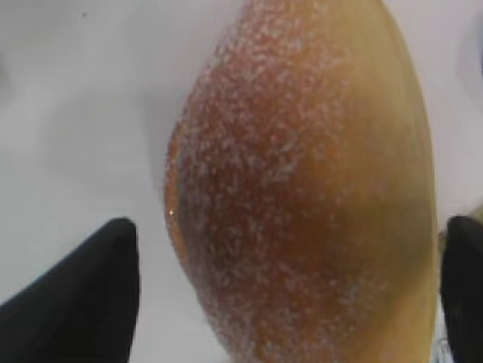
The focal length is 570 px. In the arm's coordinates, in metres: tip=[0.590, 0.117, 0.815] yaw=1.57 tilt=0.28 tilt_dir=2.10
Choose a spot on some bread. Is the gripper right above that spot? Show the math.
Bread: at (304, 185)
Where the gripper would land: (292, 258)
Gap right in the image ~ -0.001 m
Gap up in the image ~ 0.021 m
Image right, in the arm's axes = (cos(yaw), sin(yaw)) = (cos(1.57), sin(1.57)) = (0.001, 1.000)
Image up, in the arm's axes = (-sin(yaw), cos(yaw)) = (-1.000, 0.001)
Move = gap right * image right + gap up * image up = -0.001 * (0.001, 1.000) + 0.021 * (-1.000, 0.001) = (-0.021, -0.001) m
Target = tip + move = (0.590, 0.117) + (-0.021, -0.001) = (0.569, 0.116) m
Length of the move = sqrt((-0.021)**2 + (-0.001)**2) = 0.021 m
Lined up (within 0.02 m)? 0.021 >= 0.02, so no
